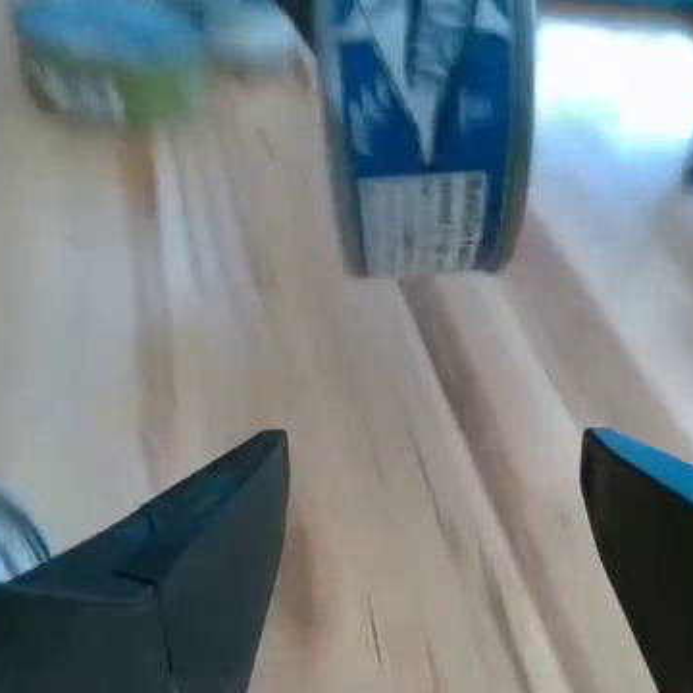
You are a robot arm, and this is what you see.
left or right: which way does the green-labelled tuna tin at <110, 54> go to reach the blue label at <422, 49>?
[A] right [B] left
=> A
Down or up — which way should the gripper shift in the frame to approach the blue label?
[A] down [B] up
=> B
Which way does the blue label need to move relative to the camera to reach the green-labelled tuna tin at <110, 54>, farther or closer?
[A] closer [B] farther
=> B
